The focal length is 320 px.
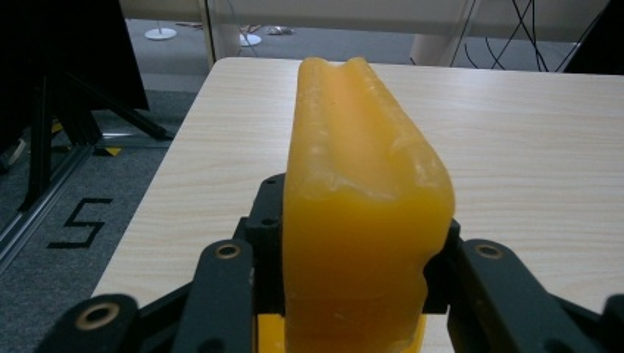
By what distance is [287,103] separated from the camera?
0.35 m

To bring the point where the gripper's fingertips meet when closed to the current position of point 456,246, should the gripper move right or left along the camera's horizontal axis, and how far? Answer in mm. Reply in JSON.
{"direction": "right", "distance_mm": 24}

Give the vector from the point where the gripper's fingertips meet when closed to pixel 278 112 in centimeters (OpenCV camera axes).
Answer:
(-4.5, -7.5, 22.3)

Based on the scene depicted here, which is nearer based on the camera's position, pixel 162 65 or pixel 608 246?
pixel 608 246

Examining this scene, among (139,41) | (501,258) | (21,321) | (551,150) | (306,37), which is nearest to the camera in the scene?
(501,258)

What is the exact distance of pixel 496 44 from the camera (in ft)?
6.30

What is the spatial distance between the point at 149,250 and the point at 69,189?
1.12m

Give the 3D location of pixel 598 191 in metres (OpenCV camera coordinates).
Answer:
(0.245, 0.013, 0.271)

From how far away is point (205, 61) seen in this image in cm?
190.1

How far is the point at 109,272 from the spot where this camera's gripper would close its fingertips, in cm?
16.3

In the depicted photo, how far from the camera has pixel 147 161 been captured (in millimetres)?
1209

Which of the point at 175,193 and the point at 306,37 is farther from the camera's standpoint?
the point at 306,37

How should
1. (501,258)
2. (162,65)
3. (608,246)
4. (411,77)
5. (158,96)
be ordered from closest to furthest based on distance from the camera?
1. (501,258)
2. (608,246)
3. (411,77)
4. (158,96)
5. (162,65)

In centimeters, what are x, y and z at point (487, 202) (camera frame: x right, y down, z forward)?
(13.9, 2.0, 25.1)

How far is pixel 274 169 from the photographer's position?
270 millimetres

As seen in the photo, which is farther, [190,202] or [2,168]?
[2,168]

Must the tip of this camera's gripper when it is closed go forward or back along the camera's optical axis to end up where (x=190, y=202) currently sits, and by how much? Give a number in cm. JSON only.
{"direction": "forward", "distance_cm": 12.4}

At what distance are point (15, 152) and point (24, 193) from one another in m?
0.22

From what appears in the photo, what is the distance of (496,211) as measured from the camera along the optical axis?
245mm

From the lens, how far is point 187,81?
1722 millimetres

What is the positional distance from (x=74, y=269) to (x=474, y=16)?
179.5cm

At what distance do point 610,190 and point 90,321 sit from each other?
36.8 centimetres

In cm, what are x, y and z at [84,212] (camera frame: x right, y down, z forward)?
(-72.2, 11.4, 100.5)

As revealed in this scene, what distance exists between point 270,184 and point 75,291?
980 millimetres

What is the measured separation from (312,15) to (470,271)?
1560mm

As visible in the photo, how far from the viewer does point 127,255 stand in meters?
0.20

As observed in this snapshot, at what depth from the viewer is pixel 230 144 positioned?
29.1 cm
